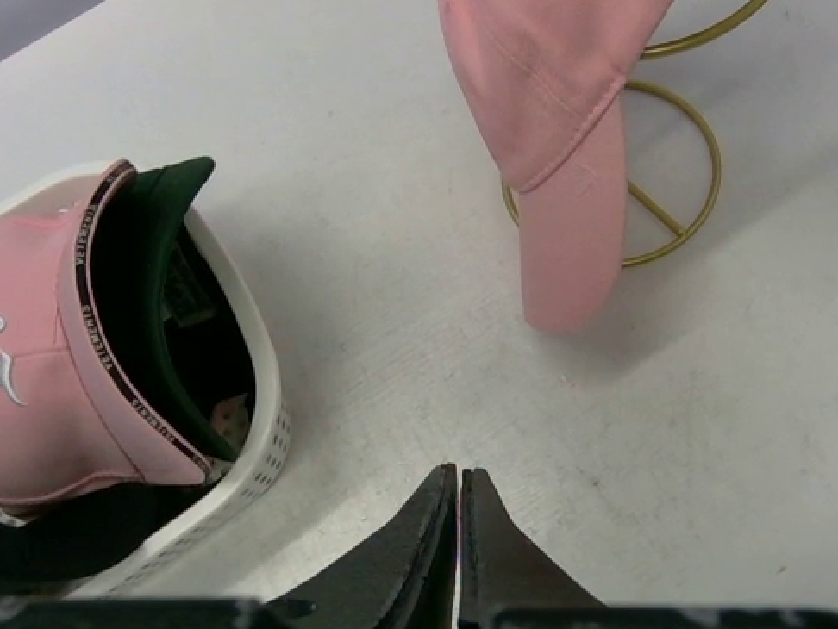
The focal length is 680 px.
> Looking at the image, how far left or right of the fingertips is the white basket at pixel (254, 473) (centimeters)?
left by 11.4
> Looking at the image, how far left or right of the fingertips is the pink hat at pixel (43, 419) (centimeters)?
left by 21.4
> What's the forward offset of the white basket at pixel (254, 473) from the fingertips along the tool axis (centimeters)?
10.6
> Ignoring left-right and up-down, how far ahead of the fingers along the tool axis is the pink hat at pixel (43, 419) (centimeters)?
11.8
